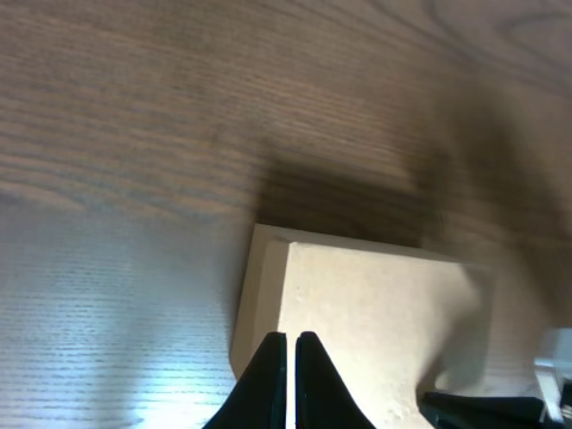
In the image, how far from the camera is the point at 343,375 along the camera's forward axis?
287 mm

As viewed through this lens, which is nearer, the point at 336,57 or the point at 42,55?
the point at 42,55

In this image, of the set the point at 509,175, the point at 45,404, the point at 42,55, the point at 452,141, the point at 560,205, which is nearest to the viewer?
the point at 42,55

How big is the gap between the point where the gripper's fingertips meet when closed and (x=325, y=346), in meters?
0.196

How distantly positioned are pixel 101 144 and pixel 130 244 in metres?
0.084

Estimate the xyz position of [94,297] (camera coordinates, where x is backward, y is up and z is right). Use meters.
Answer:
(-0.318, -0.068, -0.157)

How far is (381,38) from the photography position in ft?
1.247

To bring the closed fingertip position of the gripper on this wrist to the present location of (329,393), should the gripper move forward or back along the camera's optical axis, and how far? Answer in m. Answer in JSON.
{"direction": "back", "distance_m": 0.031}

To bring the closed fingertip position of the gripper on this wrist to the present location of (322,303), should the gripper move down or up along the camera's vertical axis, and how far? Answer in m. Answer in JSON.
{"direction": "down", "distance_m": 0.029}

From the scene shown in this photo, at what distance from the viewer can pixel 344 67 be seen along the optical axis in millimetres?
370

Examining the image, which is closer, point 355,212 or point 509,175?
point 355,212

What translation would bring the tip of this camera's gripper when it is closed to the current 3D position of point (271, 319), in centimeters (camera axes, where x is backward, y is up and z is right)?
(-17.4, -3.9, -1.0)

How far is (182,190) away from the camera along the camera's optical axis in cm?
33.2

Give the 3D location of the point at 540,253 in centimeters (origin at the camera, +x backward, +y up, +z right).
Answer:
(-48.6, -4.9, 32.4)

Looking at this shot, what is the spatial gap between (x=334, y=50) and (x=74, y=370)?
36.2 centimetres

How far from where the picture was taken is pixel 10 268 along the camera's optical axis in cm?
29.6

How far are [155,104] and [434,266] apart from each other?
10.27 inches

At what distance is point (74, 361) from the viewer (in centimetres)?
31.8

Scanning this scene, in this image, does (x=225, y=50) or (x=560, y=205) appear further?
(x=560, y=205)

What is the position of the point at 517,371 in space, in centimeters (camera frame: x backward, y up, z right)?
(-49.7, -20.4, 30.2)

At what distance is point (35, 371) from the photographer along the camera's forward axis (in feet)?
1.015

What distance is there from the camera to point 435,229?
1.401 ft

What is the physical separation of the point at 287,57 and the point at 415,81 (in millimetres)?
140

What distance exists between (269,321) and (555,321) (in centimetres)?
44.9

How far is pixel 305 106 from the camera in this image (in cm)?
36.1

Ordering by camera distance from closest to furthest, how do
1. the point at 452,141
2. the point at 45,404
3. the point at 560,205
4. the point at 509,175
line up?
1. the point at 45,404
2. the point at 452,141
3. the point at 509,175
4. the point at 560,205

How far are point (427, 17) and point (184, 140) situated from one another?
0.914 ft
